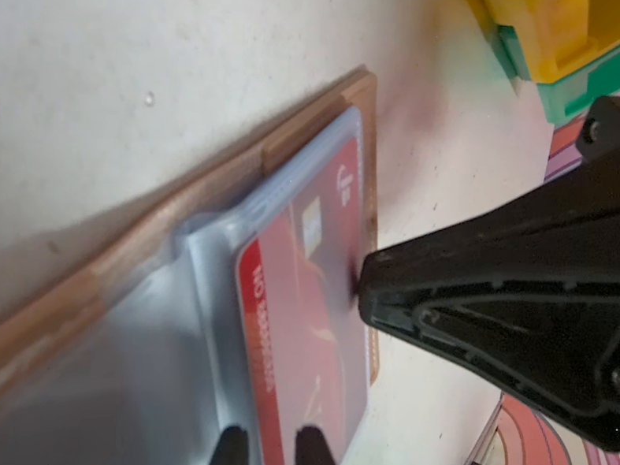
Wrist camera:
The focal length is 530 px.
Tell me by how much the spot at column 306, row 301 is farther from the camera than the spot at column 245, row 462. roughly 30 mm
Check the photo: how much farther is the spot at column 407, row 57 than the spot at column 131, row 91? roughly 100 mm
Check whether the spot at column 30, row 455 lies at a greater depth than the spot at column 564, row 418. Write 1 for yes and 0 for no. 0
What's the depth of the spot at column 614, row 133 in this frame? roughly 157 mm
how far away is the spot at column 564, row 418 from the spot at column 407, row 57 roughly 107 mm
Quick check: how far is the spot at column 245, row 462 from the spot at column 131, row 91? roughly 57 mm
